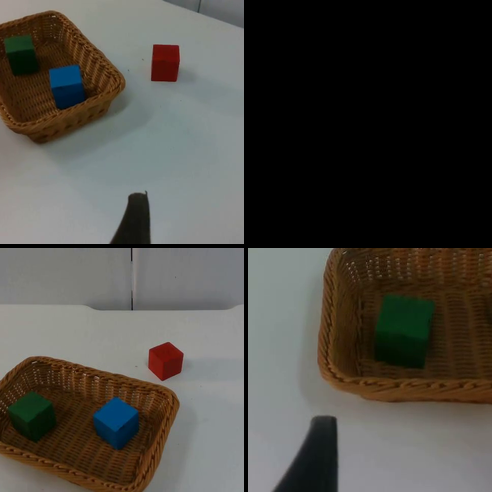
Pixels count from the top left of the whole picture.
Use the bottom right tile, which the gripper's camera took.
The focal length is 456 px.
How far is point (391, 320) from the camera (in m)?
0.428
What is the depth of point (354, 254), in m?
0.500
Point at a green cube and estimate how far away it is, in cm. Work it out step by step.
Pixel: (405, 328)
Edges: (398, 365), (407, 296)
Apparent size = sqrt((407 - 398)**2 + (365 - 296)**2) = 70 px
Real size ~ 6.8 cm
Distance from the camera = focal length * real size / apparent size = 456 * 6.8 / 70 = 44.3 cm
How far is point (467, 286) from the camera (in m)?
0.510
